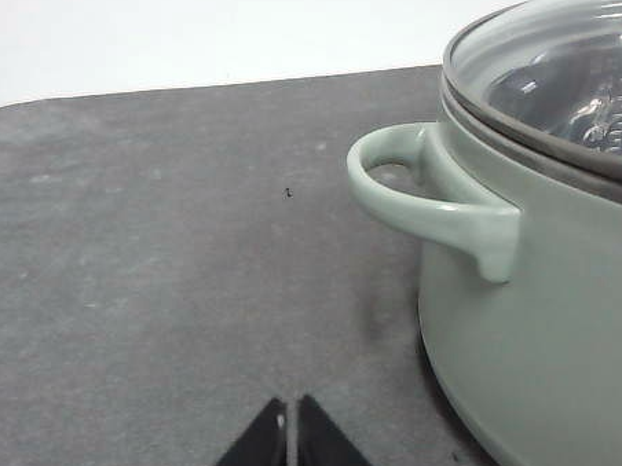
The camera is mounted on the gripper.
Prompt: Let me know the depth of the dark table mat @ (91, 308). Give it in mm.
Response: Close to 370mm.

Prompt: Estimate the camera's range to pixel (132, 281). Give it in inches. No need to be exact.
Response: 15in, roughly.

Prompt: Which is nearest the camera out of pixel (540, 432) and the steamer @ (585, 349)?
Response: Should be the steamer @ (585, 349).

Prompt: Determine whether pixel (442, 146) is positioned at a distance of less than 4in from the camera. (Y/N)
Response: N.

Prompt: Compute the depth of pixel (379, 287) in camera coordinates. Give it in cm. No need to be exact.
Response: About 37cm from the camera.

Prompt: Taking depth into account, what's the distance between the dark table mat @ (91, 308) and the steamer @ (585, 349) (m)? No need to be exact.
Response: roughly 0.29m

